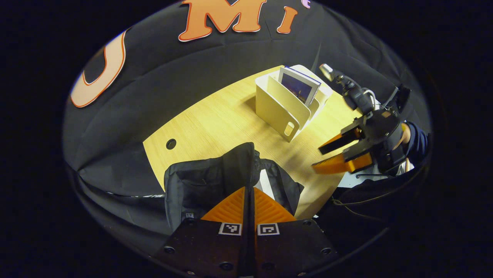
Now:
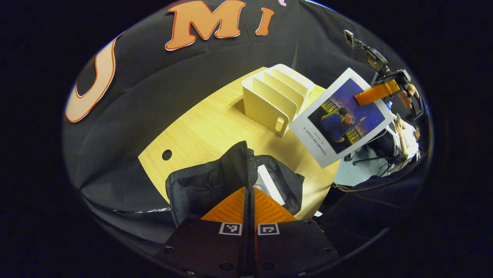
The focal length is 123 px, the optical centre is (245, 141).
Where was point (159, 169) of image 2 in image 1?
[161, 157]
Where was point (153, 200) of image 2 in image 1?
[151, 186]
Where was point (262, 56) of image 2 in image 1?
[282, 55]
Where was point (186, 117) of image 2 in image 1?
[196, 109]
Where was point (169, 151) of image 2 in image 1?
[174, 141]
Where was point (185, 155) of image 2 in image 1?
[189, 147]
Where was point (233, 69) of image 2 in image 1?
[250, 65]
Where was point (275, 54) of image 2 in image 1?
[296, 54]
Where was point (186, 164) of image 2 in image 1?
[188, 156]
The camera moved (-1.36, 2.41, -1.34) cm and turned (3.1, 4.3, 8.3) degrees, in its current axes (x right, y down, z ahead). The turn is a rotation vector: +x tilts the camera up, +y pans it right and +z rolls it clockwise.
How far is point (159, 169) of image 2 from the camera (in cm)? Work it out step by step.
In image 1: (161, 157)
Lens distortion: too large to triangulate
Depth ≈ 42.1 cm
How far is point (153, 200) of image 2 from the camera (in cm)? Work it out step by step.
In image 1: (151, 186)
Lens distortion: too large to triangulate
Depth ≈ 51.9 cm
